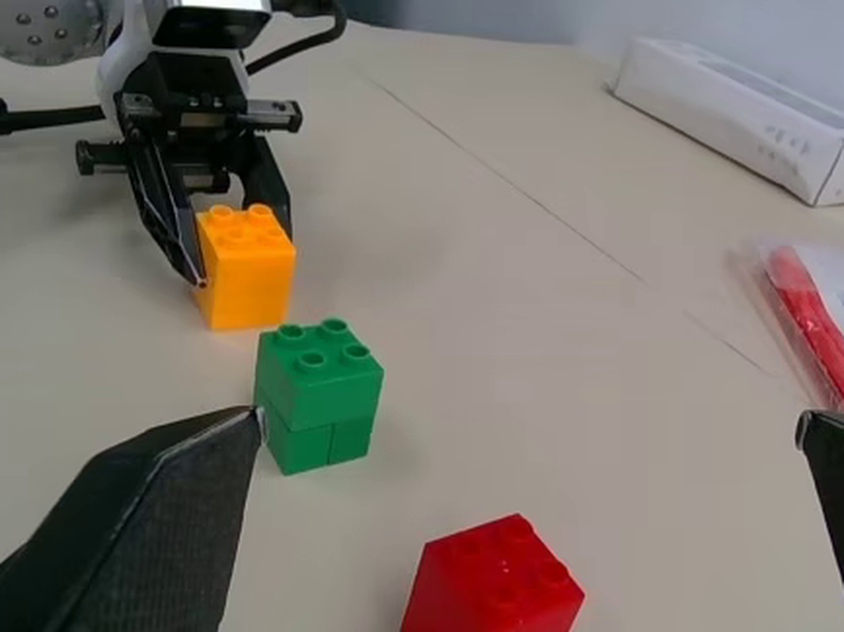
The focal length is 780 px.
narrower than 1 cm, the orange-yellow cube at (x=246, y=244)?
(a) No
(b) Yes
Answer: a
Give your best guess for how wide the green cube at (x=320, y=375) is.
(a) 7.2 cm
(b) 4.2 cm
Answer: b
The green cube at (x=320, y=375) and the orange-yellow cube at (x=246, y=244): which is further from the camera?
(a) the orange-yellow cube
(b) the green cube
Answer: a
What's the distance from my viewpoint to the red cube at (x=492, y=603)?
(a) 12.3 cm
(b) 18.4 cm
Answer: b
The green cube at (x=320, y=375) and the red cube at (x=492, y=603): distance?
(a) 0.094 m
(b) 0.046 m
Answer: a
